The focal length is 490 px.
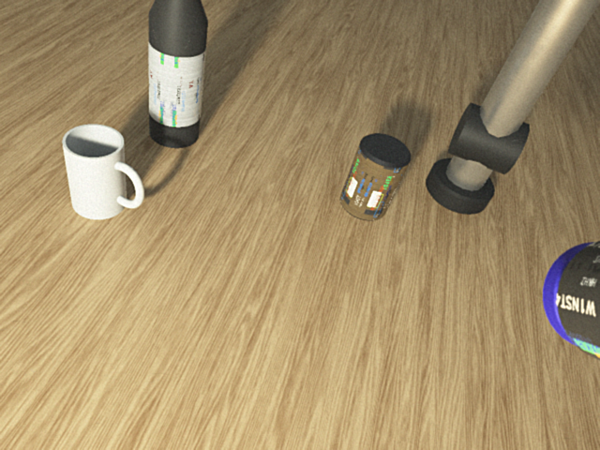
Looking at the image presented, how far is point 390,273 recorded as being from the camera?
0.66 m

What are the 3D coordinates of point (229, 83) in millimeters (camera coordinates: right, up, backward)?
(-131, 261, -908)

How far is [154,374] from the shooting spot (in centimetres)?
49.8

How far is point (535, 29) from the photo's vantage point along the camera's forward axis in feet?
1.99

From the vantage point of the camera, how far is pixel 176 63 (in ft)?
2.13

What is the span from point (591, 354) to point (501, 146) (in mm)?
519

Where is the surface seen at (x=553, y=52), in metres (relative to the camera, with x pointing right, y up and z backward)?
(0.314, 0.213, -0.609)

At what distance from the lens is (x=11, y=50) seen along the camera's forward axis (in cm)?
83.5

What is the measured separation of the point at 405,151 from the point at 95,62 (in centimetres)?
56.9

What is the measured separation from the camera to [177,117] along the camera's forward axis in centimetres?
71.0

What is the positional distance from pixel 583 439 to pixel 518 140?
391 millimetres

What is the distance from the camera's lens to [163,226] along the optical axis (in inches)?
25.04

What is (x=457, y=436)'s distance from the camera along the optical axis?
0.52 metres

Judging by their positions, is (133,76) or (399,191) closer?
(399,191)

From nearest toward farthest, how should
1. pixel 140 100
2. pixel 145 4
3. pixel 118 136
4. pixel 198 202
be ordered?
pixel 118 136
pixel 198 202
pixel 140 100
pixel 145 4

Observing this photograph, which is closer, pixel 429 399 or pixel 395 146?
pixel 429 399

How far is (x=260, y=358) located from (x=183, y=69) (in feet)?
1.28
